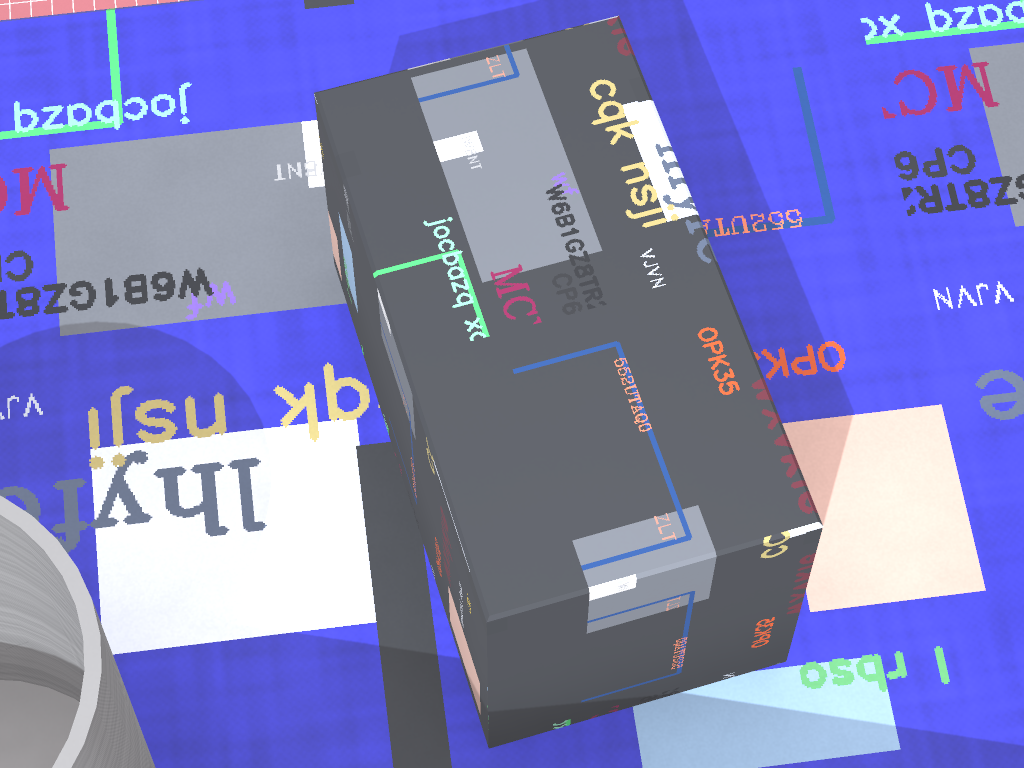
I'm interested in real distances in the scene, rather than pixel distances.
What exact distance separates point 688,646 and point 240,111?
183mm

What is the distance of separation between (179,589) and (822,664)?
14.1cm

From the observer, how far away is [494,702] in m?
0.51

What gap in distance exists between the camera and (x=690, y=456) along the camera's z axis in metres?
0.49

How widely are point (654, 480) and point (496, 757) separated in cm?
8.5

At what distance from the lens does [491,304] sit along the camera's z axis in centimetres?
50.2

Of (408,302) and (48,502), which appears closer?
(408,302)

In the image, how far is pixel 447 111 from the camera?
0.52 m

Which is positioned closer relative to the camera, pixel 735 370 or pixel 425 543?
pixel 735 370

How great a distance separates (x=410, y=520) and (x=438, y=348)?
0.241 ft

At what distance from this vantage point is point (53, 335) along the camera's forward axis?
1.907 ft

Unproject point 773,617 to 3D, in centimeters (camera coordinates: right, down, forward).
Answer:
(5.4, 4.8, 51.7)

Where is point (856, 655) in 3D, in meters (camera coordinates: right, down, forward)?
(0.075, 0.059, 0.545)

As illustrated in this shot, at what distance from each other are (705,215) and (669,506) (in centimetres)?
13.2

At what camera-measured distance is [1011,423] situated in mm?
571

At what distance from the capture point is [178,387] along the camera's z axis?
0.57 metres

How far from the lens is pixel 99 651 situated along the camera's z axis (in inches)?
17.24

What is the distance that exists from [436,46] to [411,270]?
0.13m

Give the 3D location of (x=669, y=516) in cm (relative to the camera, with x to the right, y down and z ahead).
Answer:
(3.0, 2.5, 48.1)

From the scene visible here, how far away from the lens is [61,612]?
479mm
